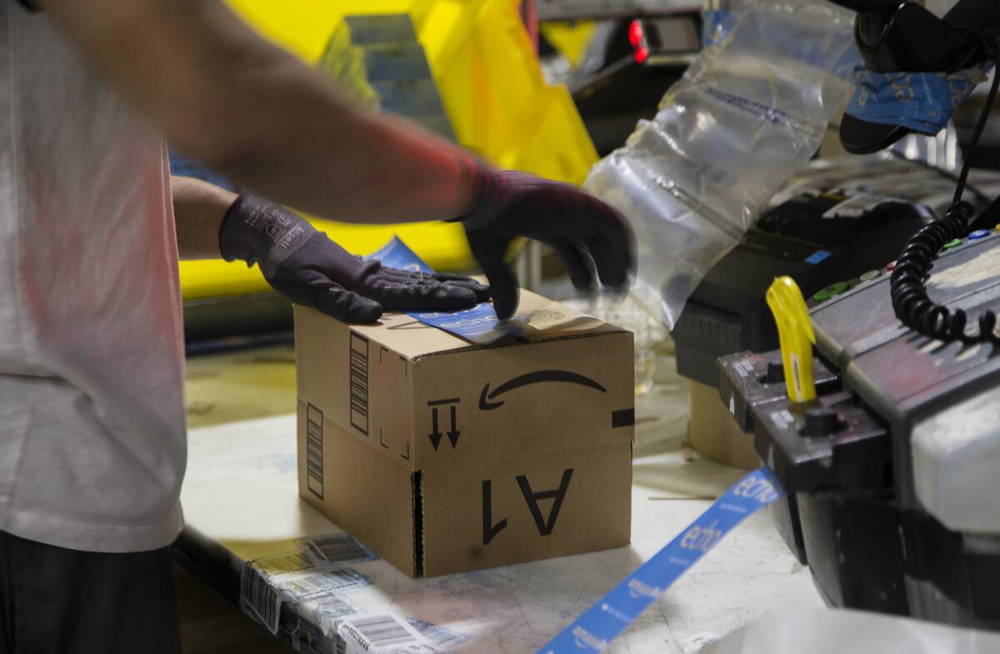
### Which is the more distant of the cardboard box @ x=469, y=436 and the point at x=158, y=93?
The cardboard box @ x=469, y=436.

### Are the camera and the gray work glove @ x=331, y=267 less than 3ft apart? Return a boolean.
False

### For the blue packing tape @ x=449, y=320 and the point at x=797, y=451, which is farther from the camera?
The blue packing tape @ x=449, y=320.

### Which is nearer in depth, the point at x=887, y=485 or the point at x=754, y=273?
The point at x=887, y=485.

